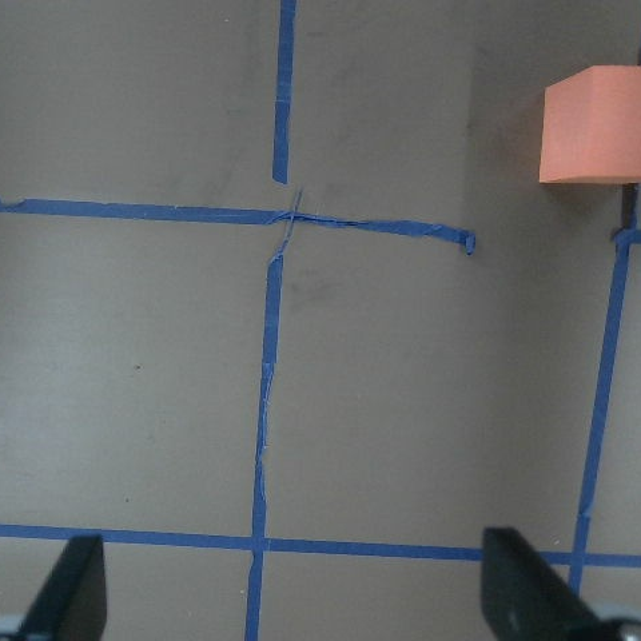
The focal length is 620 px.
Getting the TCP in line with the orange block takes 19.4cm right and 15.7cm up.
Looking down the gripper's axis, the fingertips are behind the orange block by 21.1cm.
